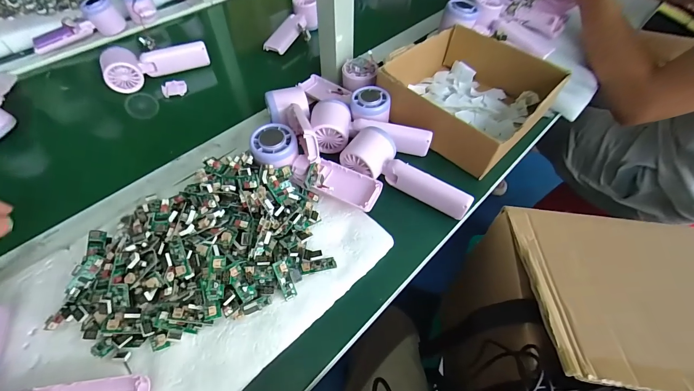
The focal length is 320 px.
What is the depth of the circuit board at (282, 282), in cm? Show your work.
Edge pixels: (278, 261), (291, 297)
Real span ≈ 3.9 cm
Apparent span = √((291 − 278)² + (297 − 261)²) = 38 px
Distance from the camera = focal length × real span / apparent span = 320 × 3.9 / 38 = 32.8 cm
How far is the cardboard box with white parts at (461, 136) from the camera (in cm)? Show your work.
Edge pixels: (405, 50), (530, 130)
Real span ≈ 21.9 cm
Apparent span = √((530 − 405)² + (130 − 50)²) = 148 px
Distance from the camera = focal length × real span / apparent span = 320 × 21.9 / 148 = 47.4 cm
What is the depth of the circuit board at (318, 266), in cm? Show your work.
Edge pixels: (300, 267), (336, 263)
Real span ≈ 3.8 cm
Apparent span = √((336 − 300)² + (267 − 263)²) = 36 px
Distance from the camera = focal length × real span / apparent span = 320 × 3.8 / 36 = 33.8 cm
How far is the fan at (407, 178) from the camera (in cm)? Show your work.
Edge pixels: (350, 141), (474, 200)
Real span ≈ 16.8 cm
Apparent span = √((474 − 350)² + (200 − 141)²) = 137 px
Distance from the camera = focal length × real span / apparent span = 320 × 16.8 / 137 = 39.2 cm
